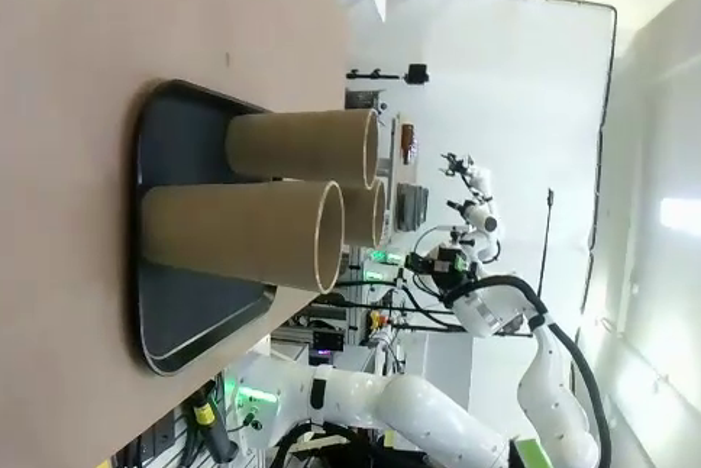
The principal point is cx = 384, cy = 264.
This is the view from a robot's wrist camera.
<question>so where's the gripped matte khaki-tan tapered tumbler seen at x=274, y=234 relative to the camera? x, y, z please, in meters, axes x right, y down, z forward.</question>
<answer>-0.075, -0.020, 0.366</answer>
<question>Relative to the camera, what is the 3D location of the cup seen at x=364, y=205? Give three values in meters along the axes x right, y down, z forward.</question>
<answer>-0.019, -0.066, 0.605</answer>
